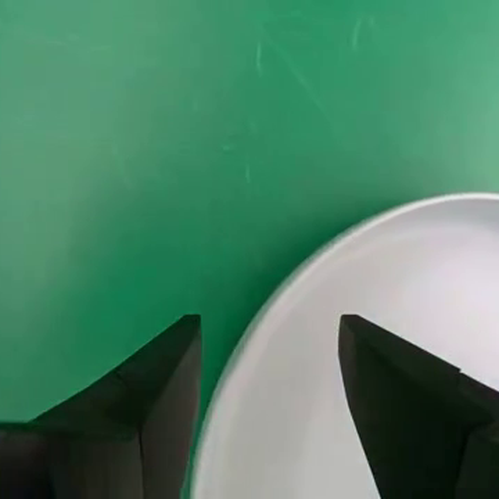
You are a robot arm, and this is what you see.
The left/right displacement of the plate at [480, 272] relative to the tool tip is 3.3 in to the right.
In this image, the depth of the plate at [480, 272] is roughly 6.6 in.
